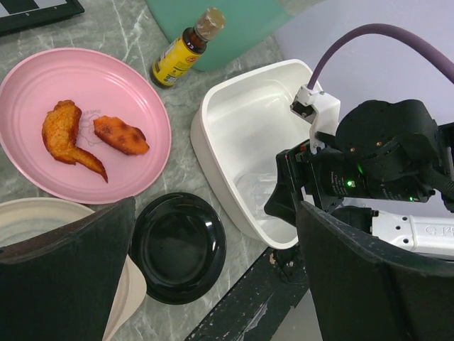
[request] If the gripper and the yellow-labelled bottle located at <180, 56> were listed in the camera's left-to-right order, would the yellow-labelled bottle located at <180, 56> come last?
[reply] No.
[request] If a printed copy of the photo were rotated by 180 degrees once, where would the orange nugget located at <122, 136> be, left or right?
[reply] Right.
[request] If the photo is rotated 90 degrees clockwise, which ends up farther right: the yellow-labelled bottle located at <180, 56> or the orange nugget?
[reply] The yellow-labelled bottle.
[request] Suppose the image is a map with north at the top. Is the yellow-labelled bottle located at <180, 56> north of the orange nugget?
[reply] Yes.
